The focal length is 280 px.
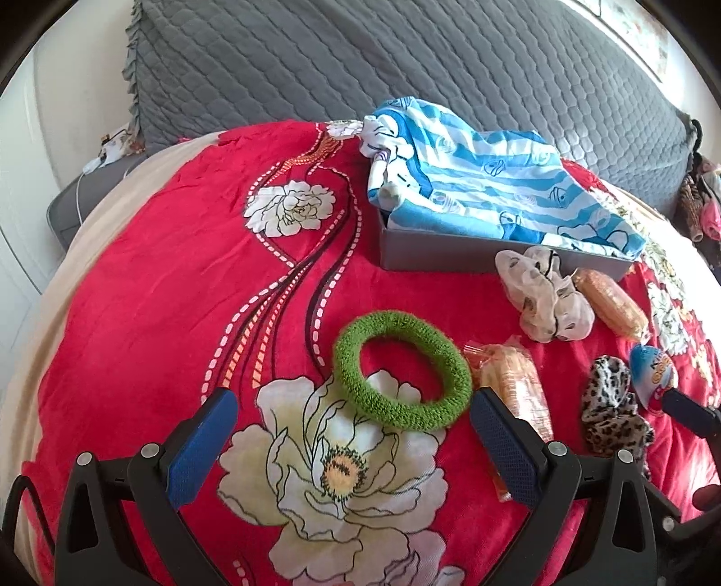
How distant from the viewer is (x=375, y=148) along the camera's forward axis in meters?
0.26

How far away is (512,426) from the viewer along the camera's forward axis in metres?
0.08

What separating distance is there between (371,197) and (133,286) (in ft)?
0.67

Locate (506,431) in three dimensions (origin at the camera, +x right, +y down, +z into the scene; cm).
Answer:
(5.0, 4.1, 7.7)

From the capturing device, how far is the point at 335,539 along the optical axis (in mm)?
107

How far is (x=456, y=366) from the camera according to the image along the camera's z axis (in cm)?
14.8

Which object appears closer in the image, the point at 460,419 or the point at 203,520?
the point at 203,520

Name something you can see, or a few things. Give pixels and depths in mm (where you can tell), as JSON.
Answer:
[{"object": "green scrunchie", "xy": [401, 370], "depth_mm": 166}, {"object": "grey bedside stand", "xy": [72, 203]}]

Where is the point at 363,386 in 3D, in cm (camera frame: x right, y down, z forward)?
(0.4, 4.1, 14.1)

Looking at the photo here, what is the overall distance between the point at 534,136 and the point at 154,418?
20.16 inches

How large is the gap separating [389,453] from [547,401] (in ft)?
0.36

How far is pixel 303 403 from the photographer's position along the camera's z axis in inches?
5.68

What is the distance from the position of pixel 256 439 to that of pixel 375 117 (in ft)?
1.15

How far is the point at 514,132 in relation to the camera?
293mm

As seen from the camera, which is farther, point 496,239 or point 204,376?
point 496,239

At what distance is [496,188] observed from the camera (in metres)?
0.31

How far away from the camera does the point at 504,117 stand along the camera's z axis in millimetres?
479

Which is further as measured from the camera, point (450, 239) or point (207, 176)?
point (207, 176)
